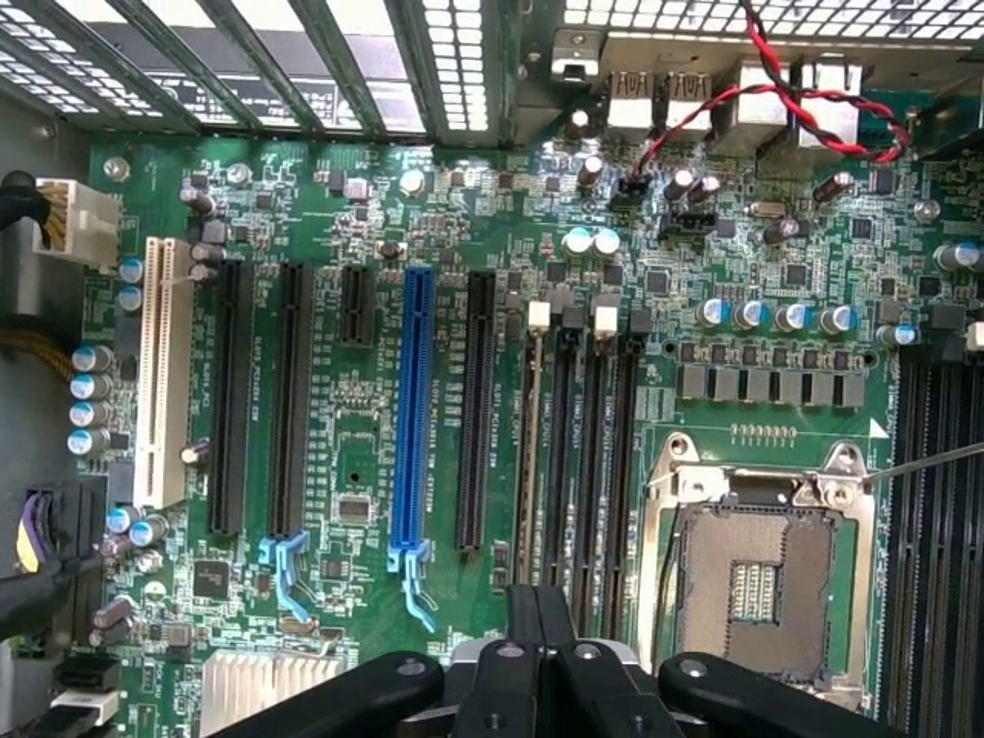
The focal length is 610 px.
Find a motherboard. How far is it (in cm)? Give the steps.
Location: (408, 383)
Endpoints: (73, 437), (892, 440)
Size in the image = √((892 − 73)² + (440 − 437)²) = 819 px
Actual size ≈ 27.3 cm
Depth = focal length × actual size ÷ size in the image = 610 × 27.3 ÷ 819 = 20.3 cm
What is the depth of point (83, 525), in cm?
19.4
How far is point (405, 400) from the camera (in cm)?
19.5
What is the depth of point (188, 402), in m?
0.203
